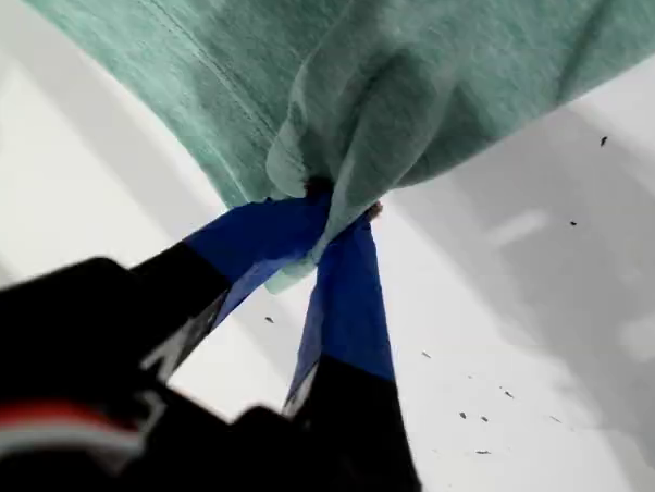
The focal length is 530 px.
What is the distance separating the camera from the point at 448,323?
211 millimetres

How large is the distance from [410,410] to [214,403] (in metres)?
0.130

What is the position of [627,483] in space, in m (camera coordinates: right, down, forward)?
(0.131, 0.104, 0.237)

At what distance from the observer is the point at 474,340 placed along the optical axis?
212mm

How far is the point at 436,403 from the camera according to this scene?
0.813ft

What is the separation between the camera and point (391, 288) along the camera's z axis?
0.687 feet

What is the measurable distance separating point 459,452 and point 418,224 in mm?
141

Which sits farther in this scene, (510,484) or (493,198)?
(510,484)

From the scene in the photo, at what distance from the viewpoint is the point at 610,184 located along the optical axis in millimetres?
151

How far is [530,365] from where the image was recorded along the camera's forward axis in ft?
0.690

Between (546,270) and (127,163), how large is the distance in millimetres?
163

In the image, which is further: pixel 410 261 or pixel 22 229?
pixel 22 229

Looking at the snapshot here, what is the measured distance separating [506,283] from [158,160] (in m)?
0.138

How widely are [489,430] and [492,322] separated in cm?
7.2

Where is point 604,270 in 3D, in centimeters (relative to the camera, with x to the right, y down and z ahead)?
(8.7, 0.8, 17.0)

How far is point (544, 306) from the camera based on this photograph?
0.188m

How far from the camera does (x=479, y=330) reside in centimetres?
20.8

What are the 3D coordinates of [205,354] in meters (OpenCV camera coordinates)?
(-0.067, 0.059, 0.294)

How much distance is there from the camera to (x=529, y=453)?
0.811ft

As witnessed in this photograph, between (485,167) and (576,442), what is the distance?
0.141 meters
